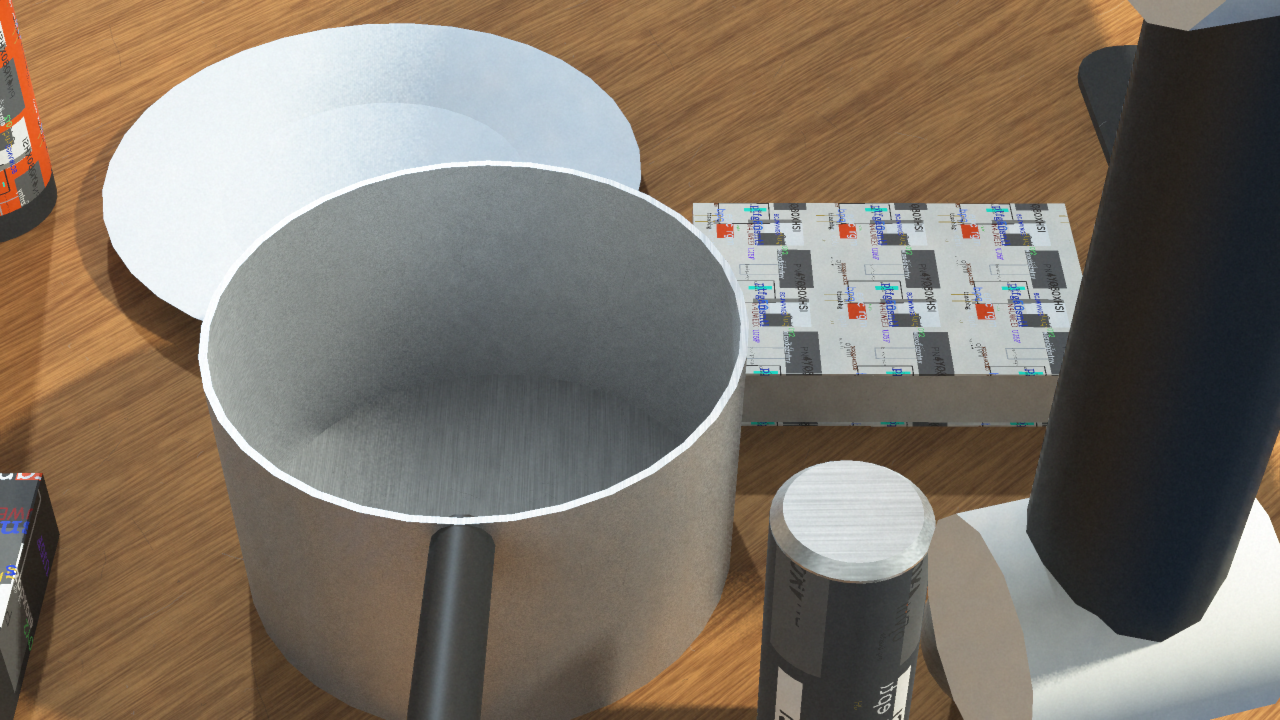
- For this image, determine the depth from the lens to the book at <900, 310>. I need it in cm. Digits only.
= 88.1
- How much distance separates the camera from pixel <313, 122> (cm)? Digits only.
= 102.8
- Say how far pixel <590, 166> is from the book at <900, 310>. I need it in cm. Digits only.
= 18.8
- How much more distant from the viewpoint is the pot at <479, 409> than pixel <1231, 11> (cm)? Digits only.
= 51.9
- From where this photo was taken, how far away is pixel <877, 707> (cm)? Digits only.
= 67.8
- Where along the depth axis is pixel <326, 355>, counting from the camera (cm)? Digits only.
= 84.2
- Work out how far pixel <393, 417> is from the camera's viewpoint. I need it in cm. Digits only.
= 86.9
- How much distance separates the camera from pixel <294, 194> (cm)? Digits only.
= 98.4
